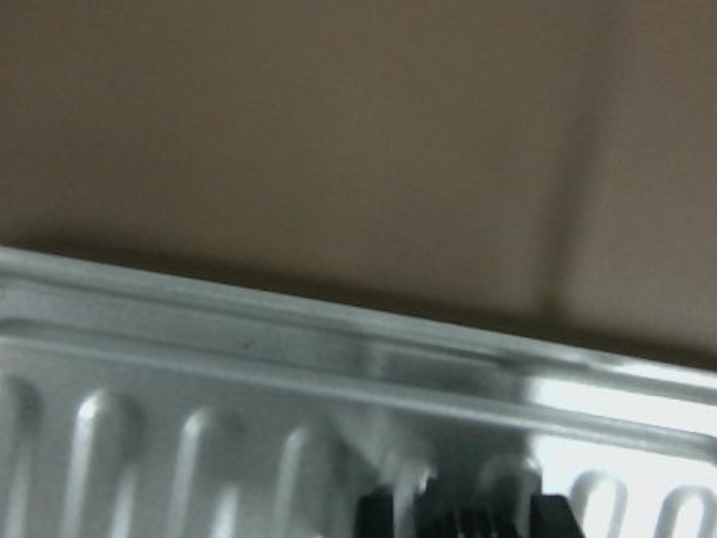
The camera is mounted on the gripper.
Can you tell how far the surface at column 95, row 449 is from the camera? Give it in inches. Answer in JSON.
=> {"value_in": 6.0}
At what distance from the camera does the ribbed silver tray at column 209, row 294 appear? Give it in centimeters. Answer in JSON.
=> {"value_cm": 14.1}
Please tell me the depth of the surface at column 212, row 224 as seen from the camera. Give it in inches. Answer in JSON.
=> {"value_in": 5.9}
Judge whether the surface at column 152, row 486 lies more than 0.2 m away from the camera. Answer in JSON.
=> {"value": false}
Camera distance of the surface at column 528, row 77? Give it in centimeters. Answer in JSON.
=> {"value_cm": 14.7}
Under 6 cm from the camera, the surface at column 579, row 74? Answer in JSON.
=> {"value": false}
